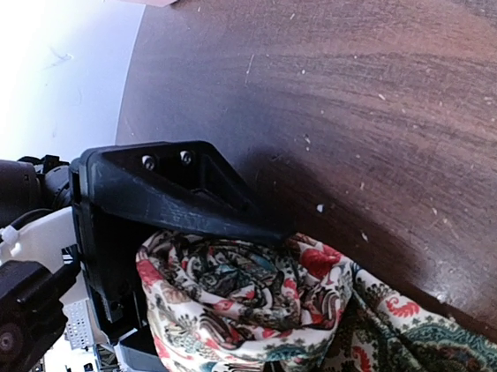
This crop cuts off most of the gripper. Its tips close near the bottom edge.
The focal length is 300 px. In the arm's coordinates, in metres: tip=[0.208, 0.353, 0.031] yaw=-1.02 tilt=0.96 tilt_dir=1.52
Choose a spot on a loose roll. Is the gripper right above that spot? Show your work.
Loose roll: pixel (247, 300)
Where the gripper would land: (330, 354)
Error right in the picture ≈ -0.008 m
Error up in the picture ≈ 0.026 m
Picture right, in the arm's axes = (cos(yaw), sin(yaw)) = (cos(-1.02), sin(-1.02)) = (0.523, -0.852)
Picture up, in the arm's axes = (-sin(yaw), cos(yaw)) = (0.852, 0.523)
Move = error right × picture right + error up × picture up = -0.008 × (0.523, -0.852) + 0.026 × (0.852, 0.523) = (0.018, 0.020) m
Target = tip + move = (0.208, 0.353) + (0.018, 0.020) = (0.226, 0.373) m
Distance to move = √(0.018² + 0.020²) = 0.027 m
Lined up (within 0.02 m)? 0.027 ≥ 0.02, so no
